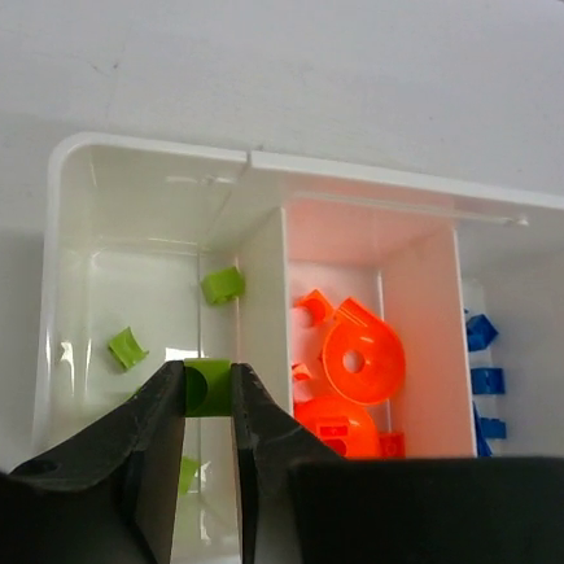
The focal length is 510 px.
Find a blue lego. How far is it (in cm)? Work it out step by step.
Position in the image: (481, 331)
Edges: (480, 314), (483, 349)
Span in the image = sqrt((483 - 480)**2 + (349 - 314)**2) = 35 px
True span ~ 2.1 cm
Distance = focal length * true span / span in the image = 510 * 2.1 / 35 = 30.6 cm
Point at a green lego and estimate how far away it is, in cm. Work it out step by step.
Position in the image: (222, 285)
Edges: (204, 293), (243, 278)
Span in the image = sqrt((243 - 204)**2 + (293 - 278)**2) = 42 px
True span ~ 2.1 cm
Distance = focal length * true span / span in the image = 510 * 2.1 / 42 = 25.5 cm
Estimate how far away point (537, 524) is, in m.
0.032
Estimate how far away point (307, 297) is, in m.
0.265
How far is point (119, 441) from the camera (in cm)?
8.8
